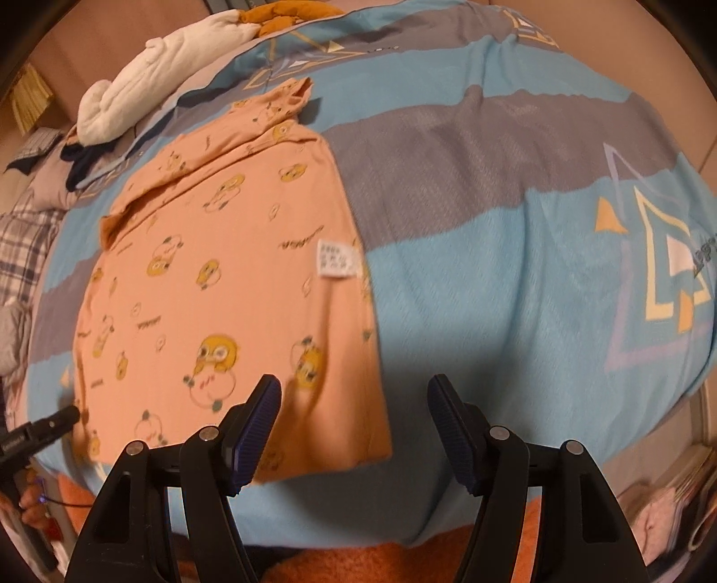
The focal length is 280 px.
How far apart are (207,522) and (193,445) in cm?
3.0

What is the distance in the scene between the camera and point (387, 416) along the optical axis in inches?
4.77

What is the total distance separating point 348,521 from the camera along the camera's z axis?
0.356 feet

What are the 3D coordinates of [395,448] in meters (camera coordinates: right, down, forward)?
(0.018, 0.065, 0.115)

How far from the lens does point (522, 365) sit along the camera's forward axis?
11.4 centimetres

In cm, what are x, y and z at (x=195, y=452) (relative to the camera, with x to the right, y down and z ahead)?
(-4.8, 4.3, 6.4)

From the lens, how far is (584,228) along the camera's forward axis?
129 millimetres

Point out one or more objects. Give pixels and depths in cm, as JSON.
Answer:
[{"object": "white label", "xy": [339, 258], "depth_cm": 15.2}, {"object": "shirt", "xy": [224, 278], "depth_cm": 17.6}]

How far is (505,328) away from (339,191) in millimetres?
138

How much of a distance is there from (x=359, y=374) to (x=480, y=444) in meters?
0.07

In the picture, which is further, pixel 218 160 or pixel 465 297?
pixel 218 160

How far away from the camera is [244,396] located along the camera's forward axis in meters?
0.14

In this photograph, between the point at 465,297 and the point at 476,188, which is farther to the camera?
the point at 476,188

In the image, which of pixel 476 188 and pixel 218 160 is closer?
pixel 476 188

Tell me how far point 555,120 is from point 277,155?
0.950 feet

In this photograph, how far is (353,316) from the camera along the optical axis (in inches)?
5.46

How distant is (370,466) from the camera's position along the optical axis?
11.5 cm

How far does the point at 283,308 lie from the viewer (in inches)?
6.02
